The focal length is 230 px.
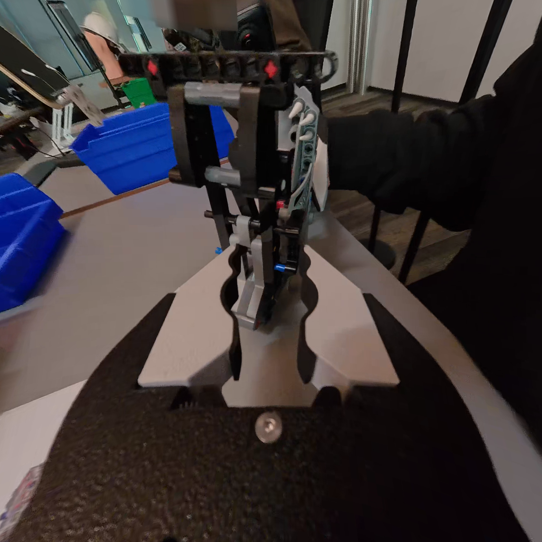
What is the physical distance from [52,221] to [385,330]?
517 millimetres

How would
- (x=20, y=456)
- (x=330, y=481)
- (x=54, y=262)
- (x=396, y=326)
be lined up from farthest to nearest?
1. (x=54, y=262)
2. (x=20, y=456)
3. (x=396, y=326)
4. (x=330, y=481)

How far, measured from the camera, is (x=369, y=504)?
40 mm

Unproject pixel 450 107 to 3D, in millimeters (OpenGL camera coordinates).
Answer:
(1781, 1616, -2250)

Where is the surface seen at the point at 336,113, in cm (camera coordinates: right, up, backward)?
(80.6, 192.4, -278.0)

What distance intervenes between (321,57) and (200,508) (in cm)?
12.0

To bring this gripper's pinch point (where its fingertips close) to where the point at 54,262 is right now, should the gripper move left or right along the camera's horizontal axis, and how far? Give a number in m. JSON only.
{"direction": "left", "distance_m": 0.341}

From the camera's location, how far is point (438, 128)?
0.28 meters

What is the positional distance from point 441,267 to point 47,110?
468.2 cm

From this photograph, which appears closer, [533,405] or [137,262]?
[533,405]

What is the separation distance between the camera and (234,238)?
0.470 feet

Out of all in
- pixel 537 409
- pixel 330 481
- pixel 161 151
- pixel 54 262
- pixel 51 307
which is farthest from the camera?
pixel 161 151

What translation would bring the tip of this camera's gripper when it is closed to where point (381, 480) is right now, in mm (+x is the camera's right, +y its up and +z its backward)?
(21, -54, 110)

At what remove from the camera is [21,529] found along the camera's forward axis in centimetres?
4.0

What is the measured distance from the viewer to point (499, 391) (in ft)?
0.50

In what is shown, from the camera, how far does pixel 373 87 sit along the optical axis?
3.12m

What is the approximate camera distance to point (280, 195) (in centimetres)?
12.3

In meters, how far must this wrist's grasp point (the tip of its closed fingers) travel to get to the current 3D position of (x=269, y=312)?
0.06

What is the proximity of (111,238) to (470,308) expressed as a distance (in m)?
0.47

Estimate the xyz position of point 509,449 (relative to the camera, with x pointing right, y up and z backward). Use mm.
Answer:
(140, -105, -133)

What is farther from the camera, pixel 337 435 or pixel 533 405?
pixel 533 405

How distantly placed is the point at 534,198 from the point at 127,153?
0.56 metres

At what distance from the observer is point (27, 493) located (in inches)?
6.37

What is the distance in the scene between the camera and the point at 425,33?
2141mm

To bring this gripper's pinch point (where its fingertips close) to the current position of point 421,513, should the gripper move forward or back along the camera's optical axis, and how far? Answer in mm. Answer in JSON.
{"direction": "back", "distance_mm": 114}

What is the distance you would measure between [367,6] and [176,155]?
404.1 centimetres

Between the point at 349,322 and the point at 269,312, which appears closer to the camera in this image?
the point at 349,322
